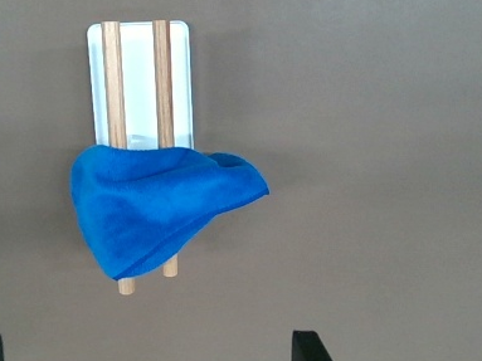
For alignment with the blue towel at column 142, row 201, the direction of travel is left.
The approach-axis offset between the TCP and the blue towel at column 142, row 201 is 24.7 cm.
